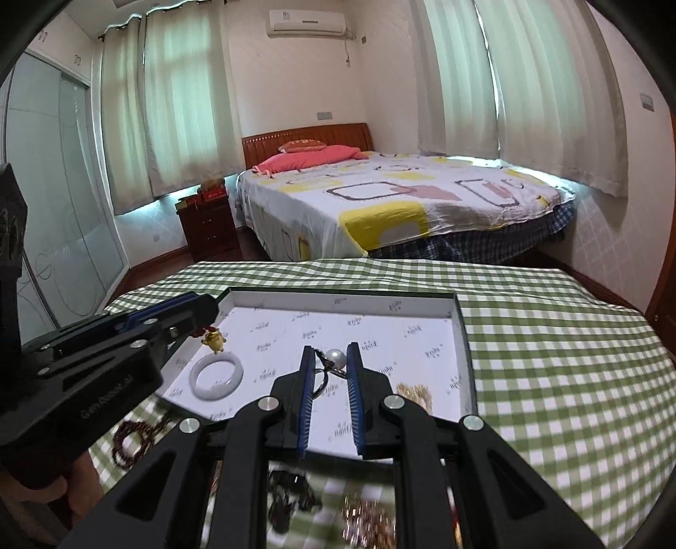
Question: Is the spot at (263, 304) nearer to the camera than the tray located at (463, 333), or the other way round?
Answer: the tray located at (463, 333)

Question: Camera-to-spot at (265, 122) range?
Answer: 208.5cm

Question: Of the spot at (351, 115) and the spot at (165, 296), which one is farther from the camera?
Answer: the spot at (351, 115)

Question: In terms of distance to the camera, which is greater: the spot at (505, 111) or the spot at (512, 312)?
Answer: the spot at (505, 111)

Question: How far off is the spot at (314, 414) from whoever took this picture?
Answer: 22.1cm

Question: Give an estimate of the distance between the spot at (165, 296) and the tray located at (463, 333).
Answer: 53.9cm

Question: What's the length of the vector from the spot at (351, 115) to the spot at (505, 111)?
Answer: 180.3cm

